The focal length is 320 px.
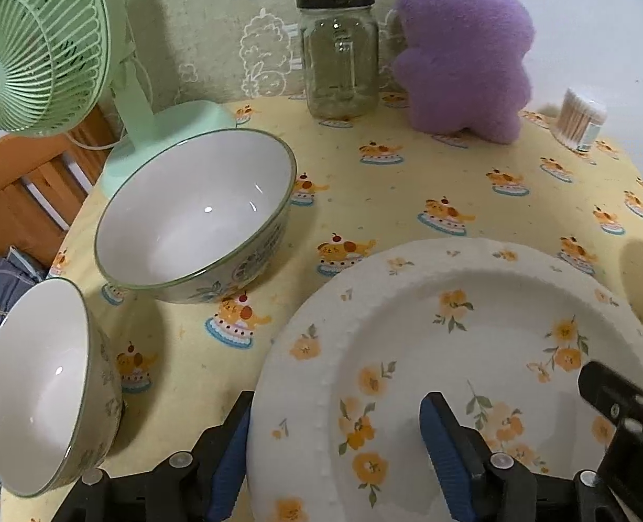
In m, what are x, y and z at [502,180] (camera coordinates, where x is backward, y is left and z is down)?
(-0.248, -0.157, -0.077)

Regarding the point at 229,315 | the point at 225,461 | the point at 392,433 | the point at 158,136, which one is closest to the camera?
the point at 225,461

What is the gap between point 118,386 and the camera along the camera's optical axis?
142 mm

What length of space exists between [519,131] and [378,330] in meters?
0.284

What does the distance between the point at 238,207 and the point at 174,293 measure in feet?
0.276

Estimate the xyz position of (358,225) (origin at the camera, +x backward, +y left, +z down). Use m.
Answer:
(-0.228, -0.026, -0.025)

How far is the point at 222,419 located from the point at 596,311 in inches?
8.37

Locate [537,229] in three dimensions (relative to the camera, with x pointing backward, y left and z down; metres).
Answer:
(-0.215, -0.170, -0.032)

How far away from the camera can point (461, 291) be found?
0.143m

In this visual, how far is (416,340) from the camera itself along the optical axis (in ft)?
0.454

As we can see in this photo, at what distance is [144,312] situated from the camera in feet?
0.672

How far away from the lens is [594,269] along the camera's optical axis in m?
0.189

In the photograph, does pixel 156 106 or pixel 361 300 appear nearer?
pixel 361 300

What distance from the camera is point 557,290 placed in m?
0.132

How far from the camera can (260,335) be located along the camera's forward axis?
0.612 feet

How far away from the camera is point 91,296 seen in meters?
0.220

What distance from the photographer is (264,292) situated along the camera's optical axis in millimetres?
203

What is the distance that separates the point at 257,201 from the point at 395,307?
4.52 inches

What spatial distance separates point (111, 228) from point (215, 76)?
0.289 m

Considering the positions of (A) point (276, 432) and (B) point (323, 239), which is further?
(B) point (323, 239)

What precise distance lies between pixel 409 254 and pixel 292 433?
9.7 centimetres

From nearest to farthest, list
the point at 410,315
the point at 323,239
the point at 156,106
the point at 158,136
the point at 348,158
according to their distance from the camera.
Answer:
the point at 410,315 → the point at 323,239 → the point at 348,158 → the point at 158,136 → the point at 156,106
